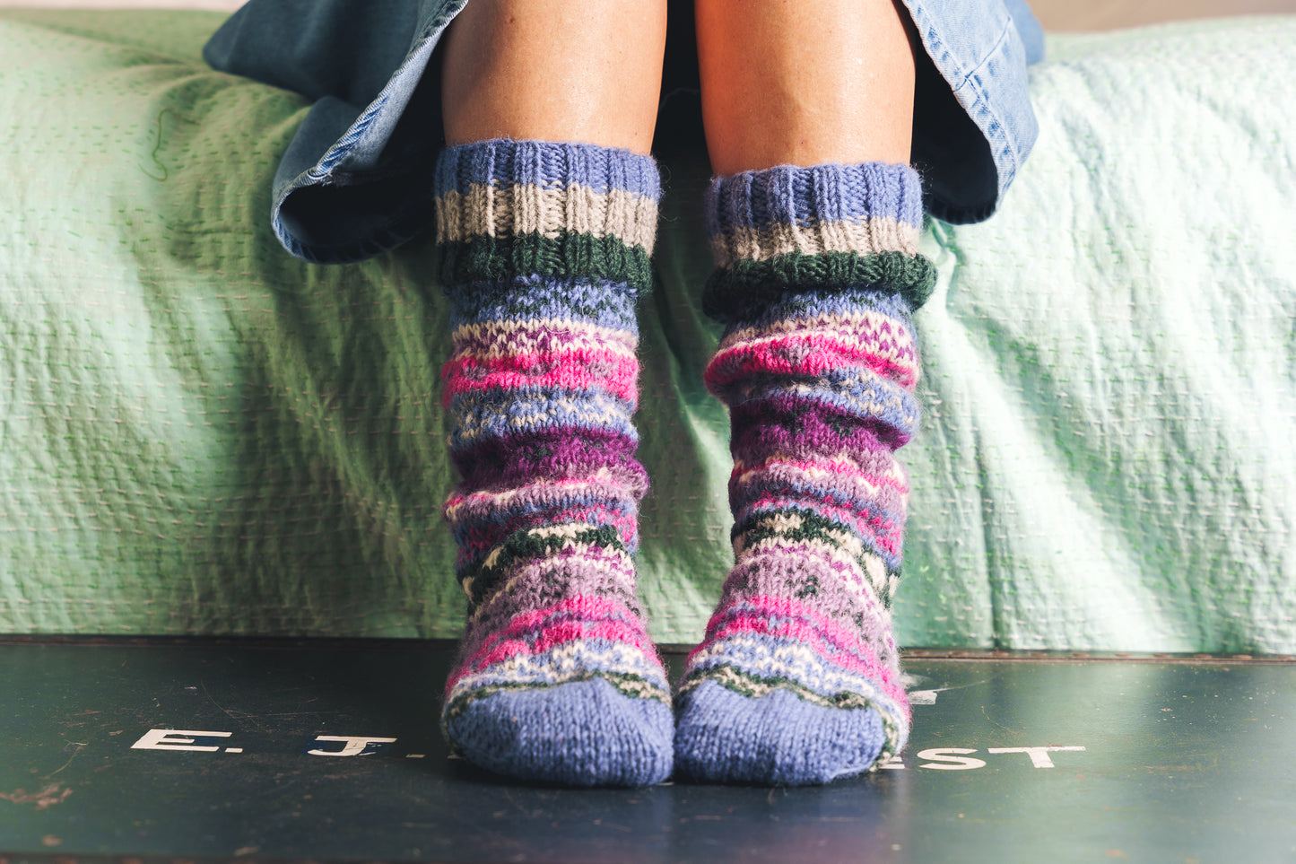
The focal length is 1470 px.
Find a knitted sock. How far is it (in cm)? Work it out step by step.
Position in the image: (550, 462)
Edges: (534, 145), (560, 779)
Size in the image = √((560 − 534)² + (779 − 145)²) = 635 px
Physical size ≈ 31.5 cm
Depth = focal length × physical size ÷ size in the image = 1470 × 31.5 ÷ 635 = 72.9 cm
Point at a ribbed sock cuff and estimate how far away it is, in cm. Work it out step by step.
Position in the image: (814, 235)
Edges: (713, 246), (920, 222)
Size in the image = √((920 − 713)² + (246 − 222)²) = 208 px
Physical size ≈ 10.6 cm
Depth = focal length × physical size ÷ size in the image = 1470 × 10.6 ÷ 208 = 74.9 cm
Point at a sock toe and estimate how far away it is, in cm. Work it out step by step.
Position in the image: (568, 736)
Edges: (446, 728), (669, 741)
Size in the image = √((669 − 446)² + (741 − 728)²) = 223 px
Physical size ≈ 9.7 cm
Depth = focal length × physical size ÷ size in the image = 1470 × 9.7 ÷ 223 = 63.9 cm
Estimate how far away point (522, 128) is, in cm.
74.4
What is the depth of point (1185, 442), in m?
0.893
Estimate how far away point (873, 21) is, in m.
0.762
